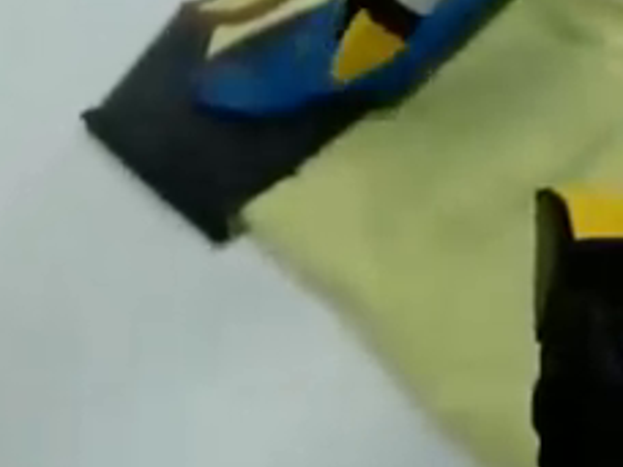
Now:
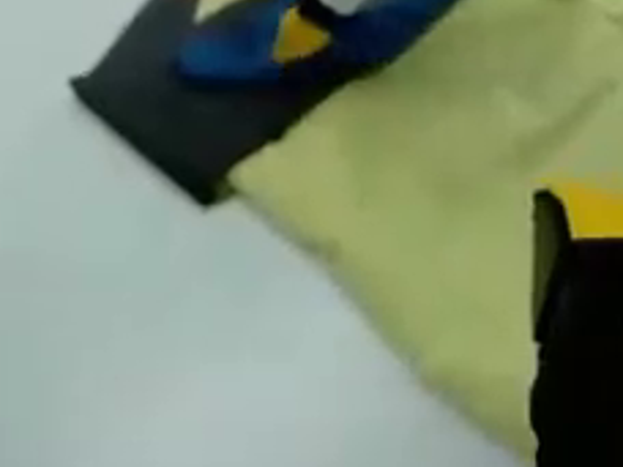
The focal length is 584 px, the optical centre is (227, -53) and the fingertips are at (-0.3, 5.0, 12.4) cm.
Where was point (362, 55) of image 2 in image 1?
[377, 90]
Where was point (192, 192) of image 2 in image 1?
[205, 229]
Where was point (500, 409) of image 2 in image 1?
[503, 445]
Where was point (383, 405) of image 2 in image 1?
[389, 442]
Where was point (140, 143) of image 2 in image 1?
[152, 178]
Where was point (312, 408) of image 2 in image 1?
[319, 444]
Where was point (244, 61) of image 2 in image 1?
[258, 94]
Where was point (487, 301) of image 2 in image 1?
[495, 340]
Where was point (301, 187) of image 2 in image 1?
[314, 225]
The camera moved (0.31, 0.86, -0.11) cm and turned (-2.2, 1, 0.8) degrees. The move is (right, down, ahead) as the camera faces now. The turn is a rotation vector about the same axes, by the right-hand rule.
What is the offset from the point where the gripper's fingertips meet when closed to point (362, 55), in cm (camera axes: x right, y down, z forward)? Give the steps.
Match in image 1: (377, 90)
Lens distortion: too large to triangulate
Depth ~ 37.0 cm
Right of the camera ~ 8.8 cm
Down from the camera ~ 7.1 cm
From the fingertips = (right, down, depth) - fingertips = (8.8, 7.1, 37.0) - (-0.3, 5.0, 12.4) = (9.1, 2.1, 24.6) cm
Would the fingertips close on that exact spot? no
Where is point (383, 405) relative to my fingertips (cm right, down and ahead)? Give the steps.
Match in image 1: (389, 442)
Lens distortion: too large to triangulate
Depth ~ 19.5 cm
Right of the camera ~ 7.0 cm
Down from the camera ~ 20.6 cm
From the fingertips = (right, down, depth) - fingertips = (7.0, 20.6, 19.5) - (-0.3, 5.0, 12.4) = (7.3, 15.6, 7.1) cm
Would the fingertips close on that exact spot? no
